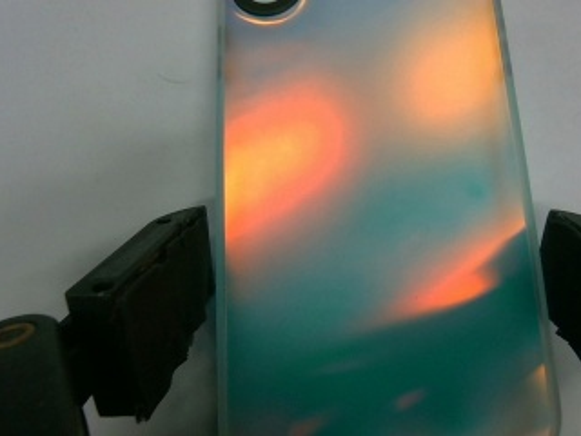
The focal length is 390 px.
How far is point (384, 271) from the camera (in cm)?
8.5
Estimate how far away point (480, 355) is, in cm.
8.3
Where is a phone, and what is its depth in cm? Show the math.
Location: (382, 306)
Edge pixels: (222, 217), (531, 217)
Size in the image = 531 - 222 = 309 px
Physical size ≈ 6.9 cm
Depth = focal length · physical size / size in the image = 390 · 6.9 / 309 = 8.7 cm
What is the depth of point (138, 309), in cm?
6.4
